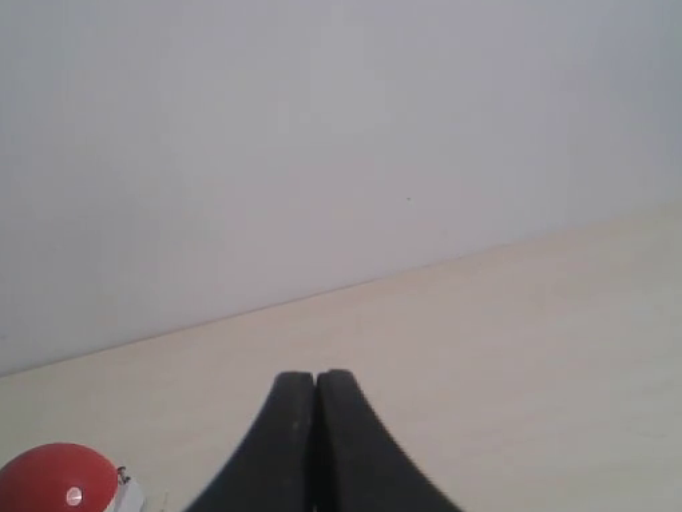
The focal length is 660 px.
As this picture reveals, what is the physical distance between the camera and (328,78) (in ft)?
2.047

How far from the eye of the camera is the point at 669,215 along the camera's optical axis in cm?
69.1

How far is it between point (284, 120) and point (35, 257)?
295mm

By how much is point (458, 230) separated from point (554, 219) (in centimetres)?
10.2

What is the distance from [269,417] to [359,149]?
0.573 m

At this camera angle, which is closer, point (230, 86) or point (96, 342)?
point (230, 86)

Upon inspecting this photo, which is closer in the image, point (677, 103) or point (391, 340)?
point (391, 340)

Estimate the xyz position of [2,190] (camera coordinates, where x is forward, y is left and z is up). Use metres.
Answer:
(0.641, 0.336, 0.065)

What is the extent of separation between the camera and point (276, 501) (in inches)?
3.01

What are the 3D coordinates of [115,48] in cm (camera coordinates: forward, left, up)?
(59.3, 20.6, 19.0)

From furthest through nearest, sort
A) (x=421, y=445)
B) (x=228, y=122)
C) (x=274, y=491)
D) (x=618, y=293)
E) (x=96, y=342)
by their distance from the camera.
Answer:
(x=96, y=342), (x=228, y=122), (x=618, y=293), (x=421, y=445), (x=274, y=491)

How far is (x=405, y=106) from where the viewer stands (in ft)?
2.110

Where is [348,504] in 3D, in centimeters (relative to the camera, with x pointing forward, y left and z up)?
(7.6, -0.1, -2.8)

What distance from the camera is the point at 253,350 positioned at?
629 millimetres

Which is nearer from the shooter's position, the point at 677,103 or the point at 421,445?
the point at 421,445

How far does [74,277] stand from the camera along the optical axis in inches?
26.88

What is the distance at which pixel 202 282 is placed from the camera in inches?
27.37

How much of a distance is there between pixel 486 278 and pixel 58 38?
46.0cm

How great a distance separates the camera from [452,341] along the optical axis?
1.860 ft

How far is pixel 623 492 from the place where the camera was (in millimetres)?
384

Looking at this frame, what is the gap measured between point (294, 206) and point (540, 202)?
0.257 metres

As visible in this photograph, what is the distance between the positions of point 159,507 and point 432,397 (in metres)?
0.209

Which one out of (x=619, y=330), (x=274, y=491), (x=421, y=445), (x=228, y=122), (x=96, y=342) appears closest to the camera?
(x=274, y=491)
